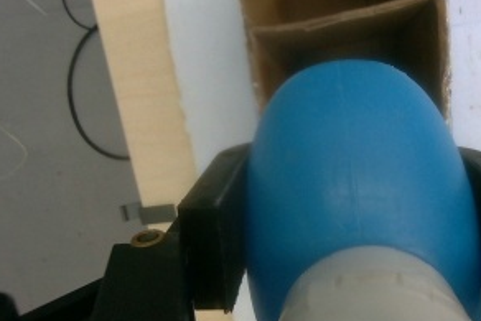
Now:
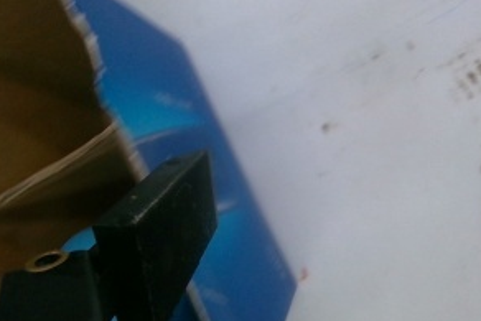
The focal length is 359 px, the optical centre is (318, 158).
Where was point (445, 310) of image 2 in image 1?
out of view
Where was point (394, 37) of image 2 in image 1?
out of view
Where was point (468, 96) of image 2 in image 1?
out of view
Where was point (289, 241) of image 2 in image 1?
hidden
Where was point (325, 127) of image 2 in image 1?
out of view
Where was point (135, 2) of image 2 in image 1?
out of view
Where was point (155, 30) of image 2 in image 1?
out of view
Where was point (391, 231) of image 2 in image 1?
out of view
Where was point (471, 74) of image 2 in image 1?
out of view
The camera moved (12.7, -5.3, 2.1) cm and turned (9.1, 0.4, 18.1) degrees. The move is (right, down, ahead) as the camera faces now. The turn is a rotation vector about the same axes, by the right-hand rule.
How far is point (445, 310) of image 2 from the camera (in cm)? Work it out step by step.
Same point in image 1: out of view, so can't triangulate
Depth by eye: about 32.3 cm
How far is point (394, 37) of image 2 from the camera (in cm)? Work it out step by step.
Same point in image 1: out of view, so can't triangulate
Depth by eye: about 31.3 cm
